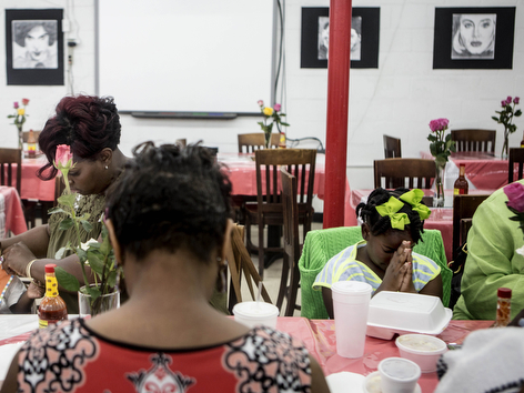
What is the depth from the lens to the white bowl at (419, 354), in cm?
123.3
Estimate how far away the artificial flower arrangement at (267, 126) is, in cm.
472.3
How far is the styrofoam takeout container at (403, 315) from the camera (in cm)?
136.7
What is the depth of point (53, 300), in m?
1.288
